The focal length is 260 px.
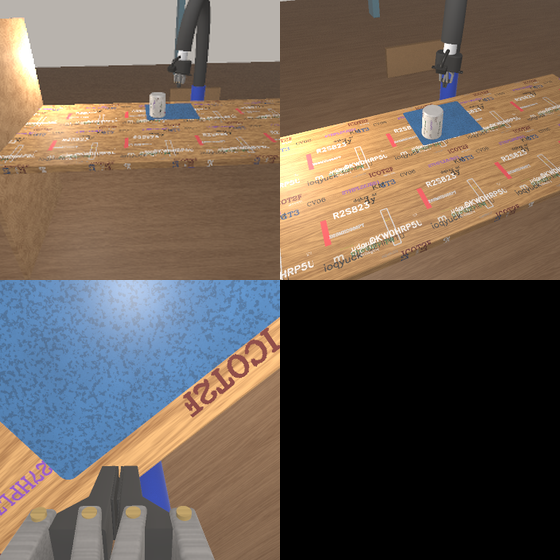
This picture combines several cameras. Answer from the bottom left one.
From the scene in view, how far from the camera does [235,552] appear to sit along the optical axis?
1060mm

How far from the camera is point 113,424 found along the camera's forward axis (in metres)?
0.204

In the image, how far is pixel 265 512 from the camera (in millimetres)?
997

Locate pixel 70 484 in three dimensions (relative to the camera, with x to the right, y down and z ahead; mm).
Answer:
(-57, 53, 222)

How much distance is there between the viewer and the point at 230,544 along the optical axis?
41.16 inches

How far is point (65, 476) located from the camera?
218mm

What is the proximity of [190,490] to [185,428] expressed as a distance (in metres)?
0.800

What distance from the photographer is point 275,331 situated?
0.599 ft

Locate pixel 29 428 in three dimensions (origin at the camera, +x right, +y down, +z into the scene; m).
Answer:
(-0.084, 0.006, 0.203)

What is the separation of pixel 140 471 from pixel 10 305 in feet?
0.503

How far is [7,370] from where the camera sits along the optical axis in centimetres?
18.8

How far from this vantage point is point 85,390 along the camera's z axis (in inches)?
7.63

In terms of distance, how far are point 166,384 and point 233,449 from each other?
0.780 metres

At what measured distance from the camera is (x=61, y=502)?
22.8 centimetres

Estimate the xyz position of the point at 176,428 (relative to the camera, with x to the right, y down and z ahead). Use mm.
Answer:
(28, 6, 207)
